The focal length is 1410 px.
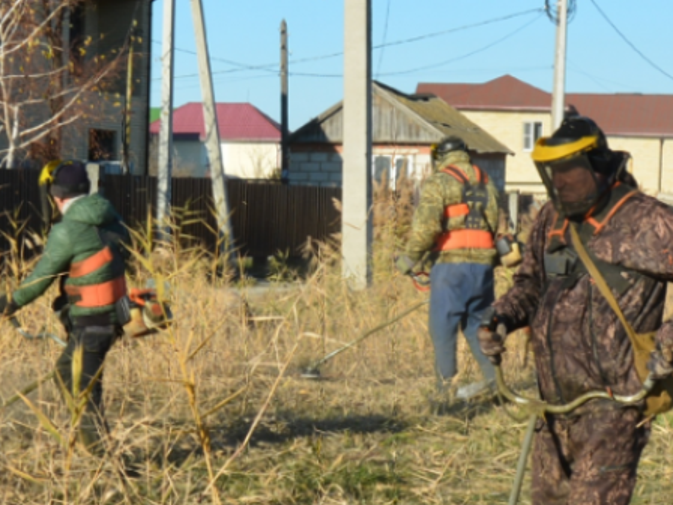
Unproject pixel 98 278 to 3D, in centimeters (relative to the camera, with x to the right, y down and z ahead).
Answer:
(-115, 13, 682)

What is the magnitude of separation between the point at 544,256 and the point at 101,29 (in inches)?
1143

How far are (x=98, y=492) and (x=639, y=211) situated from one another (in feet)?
8.51

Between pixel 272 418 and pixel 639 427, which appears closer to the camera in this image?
pixel 639 427

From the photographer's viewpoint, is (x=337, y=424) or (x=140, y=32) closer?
(x=337, y=424)

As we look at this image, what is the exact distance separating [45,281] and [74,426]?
160cm

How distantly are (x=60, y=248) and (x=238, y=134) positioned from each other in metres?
72.1

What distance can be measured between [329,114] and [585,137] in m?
42.3

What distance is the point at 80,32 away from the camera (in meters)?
32.6

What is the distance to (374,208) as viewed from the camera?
49.2ft

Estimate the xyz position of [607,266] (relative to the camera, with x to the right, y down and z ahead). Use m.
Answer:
(0.91, 0.05, 4.75)

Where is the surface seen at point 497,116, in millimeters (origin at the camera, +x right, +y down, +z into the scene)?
(7527, -6328, 66369)

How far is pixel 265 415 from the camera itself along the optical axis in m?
8.27

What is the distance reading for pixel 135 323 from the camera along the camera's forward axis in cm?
687

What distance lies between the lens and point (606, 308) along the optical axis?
4757mm

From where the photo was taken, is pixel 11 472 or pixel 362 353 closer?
pixel 11 472

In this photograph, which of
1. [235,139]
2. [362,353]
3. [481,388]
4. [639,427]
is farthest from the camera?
[235,139]

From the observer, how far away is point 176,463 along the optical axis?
22.6ft

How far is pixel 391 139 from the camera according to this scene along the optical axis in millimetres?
47861

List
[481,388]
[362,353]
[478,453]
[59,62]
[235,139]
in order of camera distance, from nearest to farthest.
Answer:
[478,453]
[481,388]
[362,353]
[59,62]
[235,139]

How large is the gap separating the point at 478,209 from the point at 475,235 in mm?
170

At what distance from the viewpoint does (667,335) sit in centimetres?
456

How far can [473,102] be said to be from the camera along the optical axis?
219 feet
